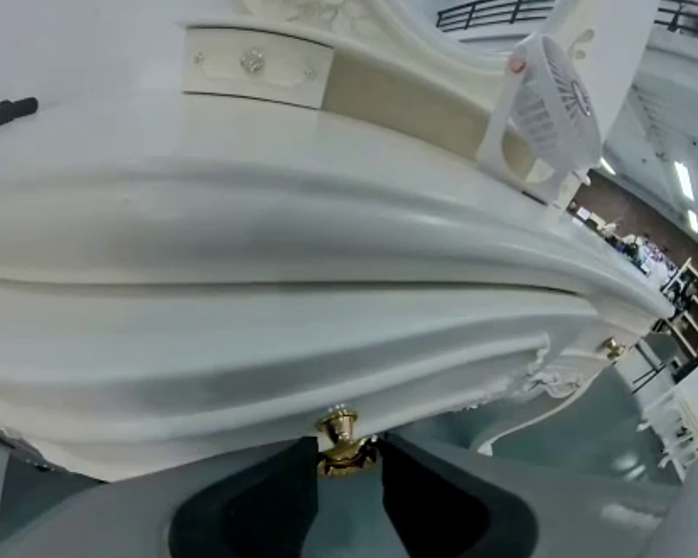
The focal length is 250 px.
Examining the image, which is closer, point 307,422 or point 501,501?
point 501,501

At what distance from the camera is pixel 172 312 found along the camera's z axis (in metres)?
0.068

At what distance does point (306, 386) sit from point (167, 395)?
0.153 feet

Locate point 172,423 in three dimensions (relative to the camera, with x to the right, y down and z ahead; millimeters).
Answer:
(-62, 48, 69)

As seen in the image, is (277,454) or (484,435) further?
(484,435)

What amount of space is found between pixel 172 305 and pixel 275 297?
3.2 centimetres

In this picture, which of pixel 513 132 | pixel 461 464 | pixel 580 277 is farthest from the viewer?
pixel 513 132

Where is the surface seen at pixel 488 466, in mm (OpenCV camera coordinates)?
(41, 53, 56)

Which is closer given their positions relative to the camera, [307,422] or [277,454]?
[277,454]

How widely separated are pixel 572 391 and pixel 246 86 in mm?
685

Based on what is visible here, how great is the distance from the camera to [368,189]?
0.214ft

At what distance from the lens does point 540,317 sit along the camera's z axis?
0.389ft

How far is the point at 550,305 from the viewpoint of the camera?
12.3cm

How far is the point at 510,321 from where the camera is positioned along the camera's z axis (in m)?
0.110

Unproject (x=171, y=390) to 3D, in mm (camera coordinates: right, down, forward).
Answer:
(-55, 32, 64)

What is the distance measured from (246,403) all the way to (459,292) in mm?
96

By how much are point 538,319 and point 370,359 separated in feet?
0.329

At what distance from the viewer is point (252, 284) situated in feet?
0.265

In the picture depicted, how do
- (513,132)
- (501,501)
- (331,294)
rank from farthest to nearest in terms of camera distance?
1. (513,132)
2. (331,294)
3. (501,501)

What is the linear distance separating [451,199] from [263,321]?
0.070 meters

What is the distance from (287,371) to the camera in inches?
3.08

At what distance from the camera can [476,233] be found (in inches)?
3.18

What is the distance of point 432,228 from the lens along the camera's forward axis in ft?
0.240
